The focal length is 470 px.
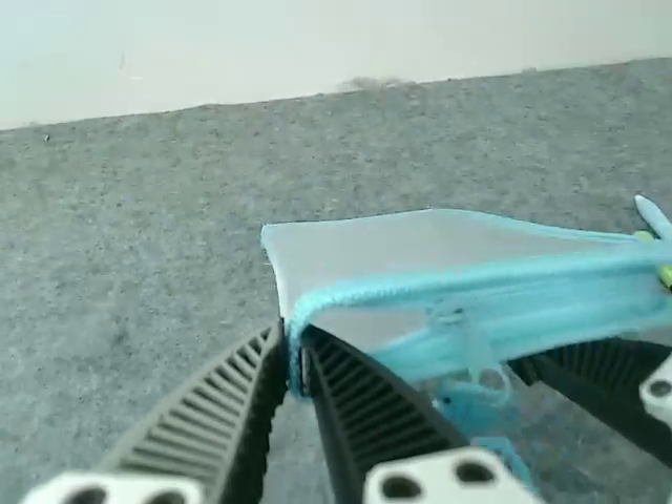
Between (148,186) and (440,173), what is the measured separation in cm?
24.0

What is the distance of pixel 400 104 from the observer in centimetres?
44.5

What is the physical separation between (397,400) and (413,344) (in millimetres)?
34

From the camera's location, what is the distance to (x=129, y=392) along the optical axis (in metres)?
0.274

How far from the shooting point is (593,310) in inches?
5.28

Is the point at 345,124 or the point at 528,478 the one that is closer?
the point at 528,478

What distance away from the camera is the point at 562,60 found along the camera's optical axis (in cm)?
45.8

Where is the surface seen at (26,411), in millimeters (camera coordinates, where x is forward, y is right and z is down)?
(270, -175, 90)

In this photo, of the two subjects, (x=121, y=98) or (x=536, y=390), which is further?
(x=121, y=98)

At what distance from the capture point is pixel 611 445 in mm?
234

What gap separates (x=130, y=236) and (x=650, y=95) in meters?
0.459

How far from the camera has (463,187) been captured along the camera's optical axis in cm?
36.5

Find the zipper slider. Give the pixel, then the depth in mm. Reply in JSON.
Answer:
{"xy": [454, 316], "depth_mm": 127}

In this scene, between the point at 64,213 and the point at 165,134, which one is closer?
the point at 64,213

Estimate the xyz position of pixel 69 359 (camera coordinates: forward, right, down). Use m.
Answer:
(0.291, -0.161, 0.065)

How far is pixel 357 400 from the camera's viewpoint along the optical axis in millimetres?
94

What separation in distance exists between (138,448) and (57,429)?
223mm

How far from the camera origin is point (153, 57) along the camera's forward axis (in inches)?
17.24

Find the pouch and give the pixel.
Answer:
[420,264]
